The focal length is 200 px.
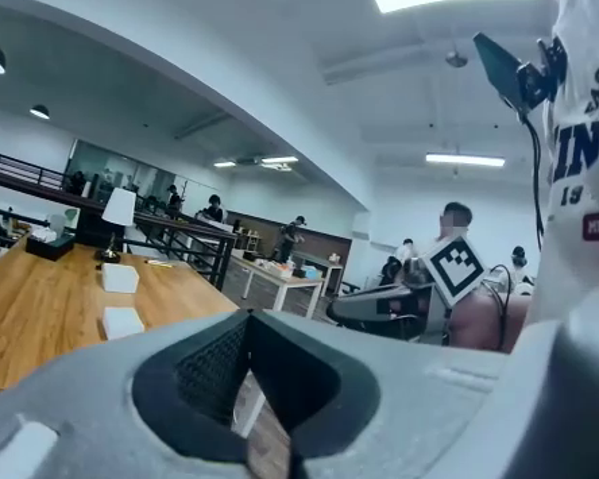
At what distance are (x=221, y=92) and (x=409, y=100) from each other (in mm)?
2771

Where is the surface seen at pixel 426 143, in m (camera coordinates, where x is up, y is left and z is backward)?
(1.602, -2.342, -3.263)

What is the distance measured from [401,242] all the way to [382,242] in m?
0.40

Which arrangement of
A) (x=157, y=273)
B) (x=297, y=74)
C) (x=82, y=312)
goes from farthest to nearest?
1. (x=297, y=74)
2. (x=157, y=273)
3. (x=82, y=312)

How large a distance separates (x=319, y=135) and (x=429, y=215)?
302.5 centimetres

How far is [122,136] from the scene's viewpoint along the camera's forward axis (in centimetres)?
371.1

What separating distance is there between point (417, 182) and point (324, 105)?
112.95 inches

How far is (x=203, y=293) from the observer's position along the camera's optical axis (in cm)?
92.2

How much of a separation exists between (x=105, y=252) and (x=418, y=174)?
5295 mm

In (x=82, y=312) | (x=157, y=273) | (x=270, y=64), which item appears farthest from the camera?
(x=270, y=64)

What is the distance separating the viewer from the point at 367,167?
13.812 feet

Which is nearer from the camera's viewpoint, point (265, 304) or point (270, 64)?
point (270, 64)

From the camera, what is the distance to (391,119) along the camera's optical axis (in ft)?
10.33

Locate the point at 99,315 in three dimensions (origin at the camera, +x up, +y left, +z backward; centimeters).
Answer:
(-25.1, 56.7, -41.2)

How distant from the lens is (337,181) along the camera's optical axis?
318.1 cm

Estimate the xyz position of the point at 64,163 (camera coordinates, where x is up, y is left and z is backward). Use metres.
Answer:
(1.792, 5.911, -2.810)

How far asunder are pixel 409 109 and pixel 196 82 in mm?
3147

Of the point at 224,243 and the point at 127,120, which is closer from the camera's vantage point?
the point at 224,243

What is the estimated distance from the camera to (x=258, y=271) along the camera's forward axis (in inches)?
79.29

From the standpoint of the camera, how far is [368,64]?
2.01 meters

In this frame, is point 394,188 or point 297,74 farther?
point 394,188

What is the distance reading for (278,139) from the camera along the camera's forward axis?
2093 mm

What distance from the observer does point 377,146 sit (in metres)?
3.89
